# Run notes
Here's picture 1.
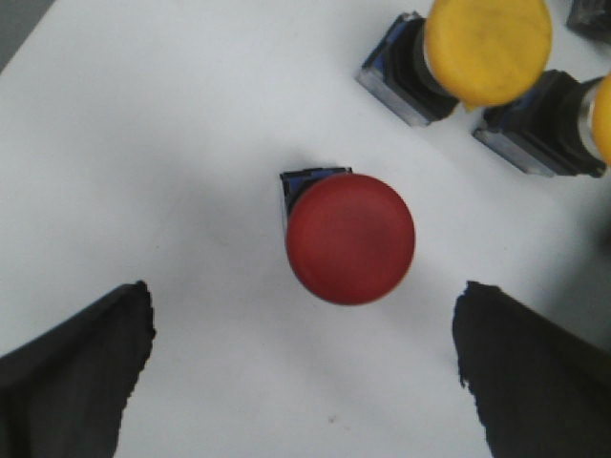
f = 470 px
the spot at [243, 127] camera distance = 20.0 centimeters
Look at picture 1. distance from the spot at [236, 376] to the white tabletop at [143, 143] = 11.0 centimeters
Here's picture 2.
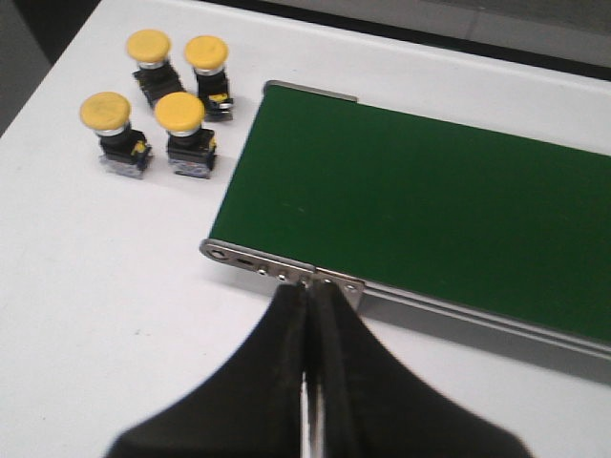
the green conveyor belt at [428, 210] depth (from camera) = 33.4 centimeters
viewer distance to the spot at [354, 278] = 30.8 centimeters
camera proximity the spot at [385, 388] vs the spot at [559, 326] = The spot at [385, 388]
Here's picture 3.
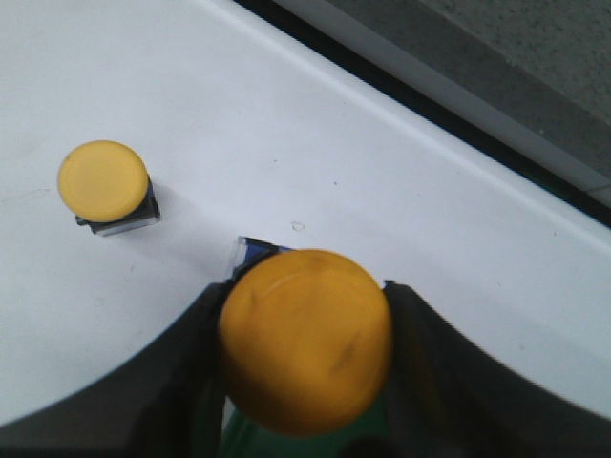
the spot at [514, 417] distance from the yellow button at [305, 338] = 4.5 centimeters
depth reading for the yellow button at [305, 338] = 10.0 centimeters
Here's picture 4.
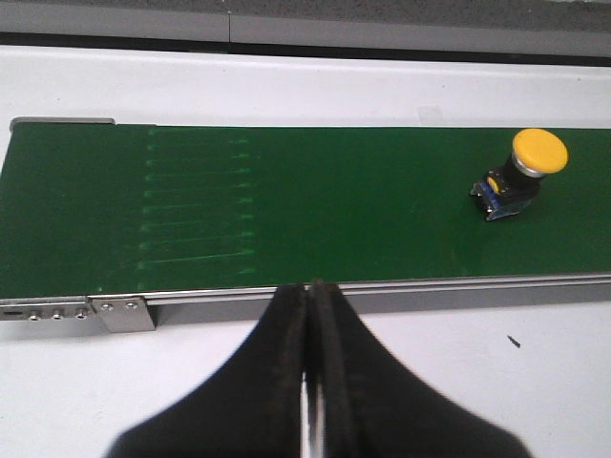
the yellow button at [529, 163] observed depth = 33.4 centimeters
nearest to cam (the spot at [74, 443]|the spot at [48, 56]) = The spot at [74, 443]
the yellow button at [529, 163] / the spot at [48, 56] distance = 48.0 centimeters
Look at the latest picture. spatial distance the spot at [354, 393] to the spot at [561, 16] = 59.3 centimeters
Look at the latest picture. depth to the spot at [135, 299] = 31.4 centimeters
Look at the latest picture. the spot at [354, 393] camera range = 6.8 centimeters
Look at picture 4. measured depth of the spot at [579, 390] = 38.9 centimeters
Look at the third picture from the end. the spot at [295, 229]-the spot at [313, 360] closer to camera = The spot at [313, 360]
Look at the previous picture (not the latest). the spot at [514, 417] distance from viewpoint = 6.5 centimeters
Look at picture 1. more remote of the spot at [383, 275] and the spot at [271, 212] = The spot at [271, 212]
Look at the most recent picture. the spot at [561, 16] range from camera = 53.1 centimeters
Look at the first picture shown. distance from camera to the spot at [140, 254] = 19.9 centimeters
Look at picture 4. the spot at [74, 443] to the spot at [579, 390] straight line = 38.9 centimeters
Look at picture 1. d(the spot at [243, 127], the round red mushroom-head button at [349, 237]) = 8.8 centimeters
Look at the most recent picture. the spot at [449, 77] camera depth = 56.5 centimeters
